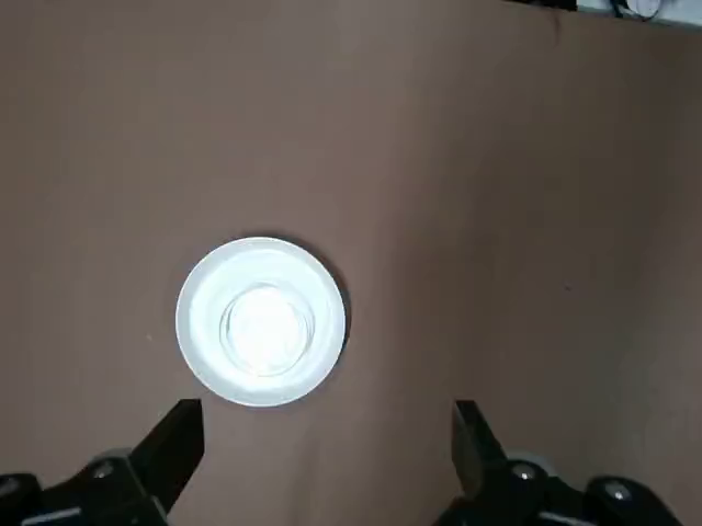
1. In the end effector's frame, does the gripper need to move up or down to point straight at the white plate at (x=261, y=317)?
down
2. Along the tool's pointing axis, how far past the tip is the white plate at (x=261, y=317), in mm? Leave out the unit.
312
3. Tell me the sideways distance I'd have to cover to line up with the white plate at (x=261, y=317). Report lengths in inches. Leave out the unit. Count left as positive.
3.9
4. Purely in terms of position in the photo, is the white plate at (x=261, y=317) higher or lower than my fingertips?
higher
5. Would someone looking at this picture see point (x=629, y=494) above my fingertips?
no
